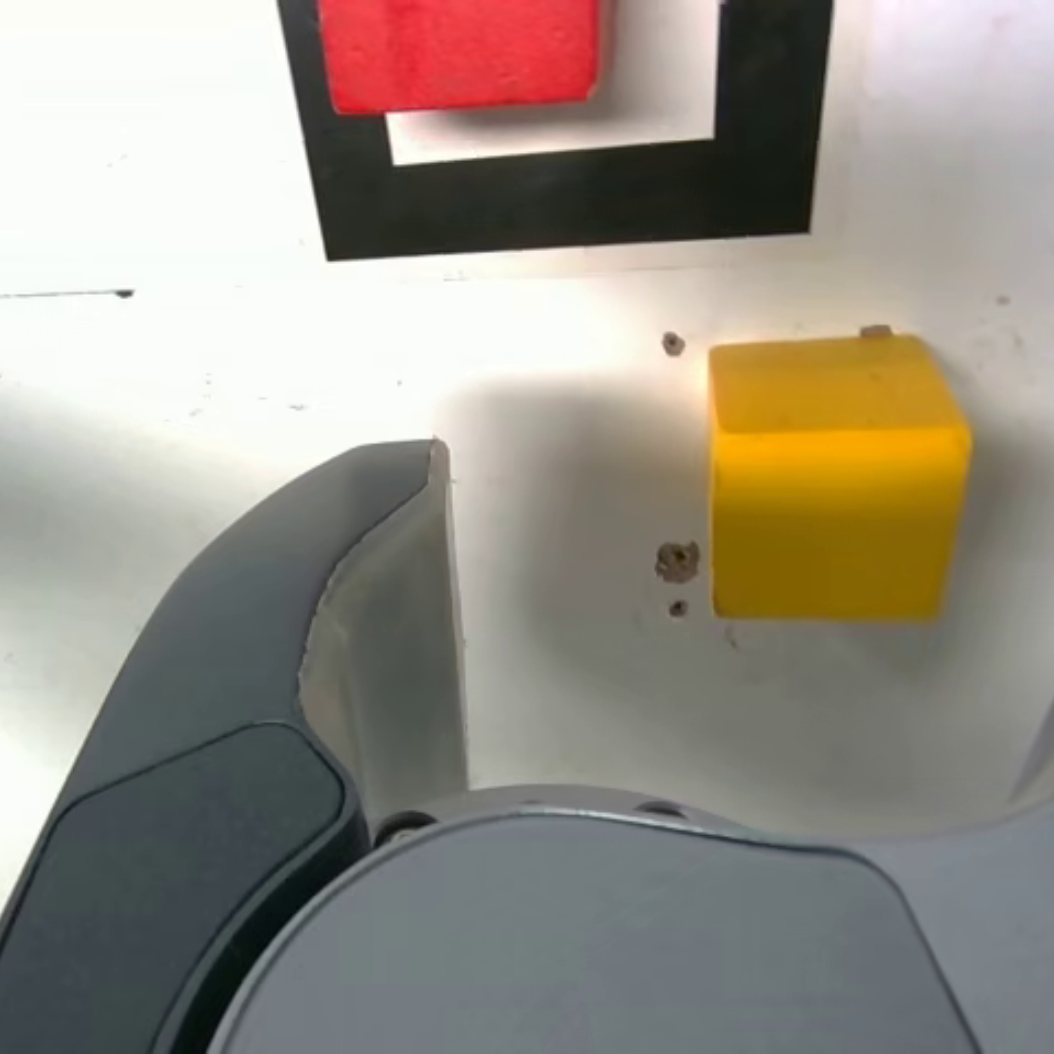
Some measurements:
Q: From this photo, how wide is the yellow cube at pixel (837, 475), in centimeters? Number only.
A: 4.0
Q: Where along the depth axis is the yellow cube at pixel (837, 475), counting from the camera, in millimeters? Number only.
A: 143
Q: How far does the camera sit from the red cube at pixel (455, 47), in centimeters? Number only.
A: 12.0
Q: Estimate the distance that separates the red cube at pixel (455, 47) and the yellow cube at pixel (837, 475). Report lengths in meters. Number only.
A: 0.090
